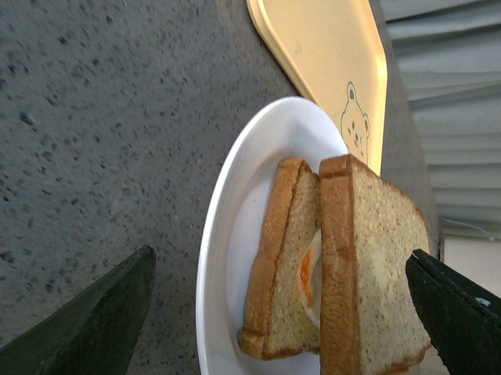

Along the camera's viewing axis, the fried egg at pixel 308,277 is 0.188 metres out.
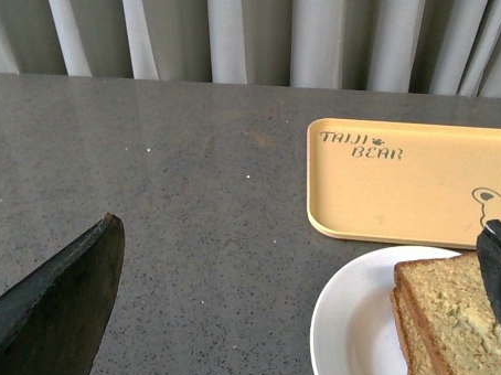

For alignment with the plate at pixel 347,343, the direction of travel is right.
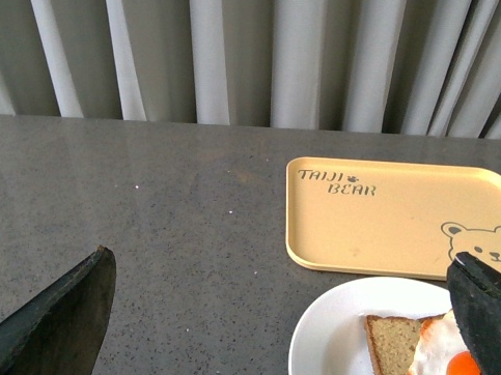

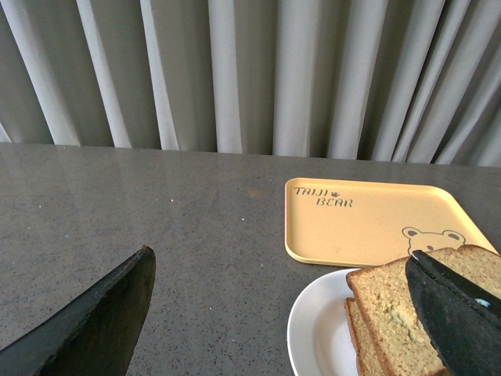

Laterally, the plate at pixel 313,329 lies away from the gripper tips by 0.060 metres right.
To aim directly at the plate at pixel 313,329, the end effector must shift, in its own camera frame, down.
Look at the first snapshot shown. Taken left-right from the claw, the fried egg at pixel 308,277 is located 0.026 metres right.
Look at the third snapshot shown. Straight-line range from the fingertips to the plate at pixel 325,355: 0.276 metres.
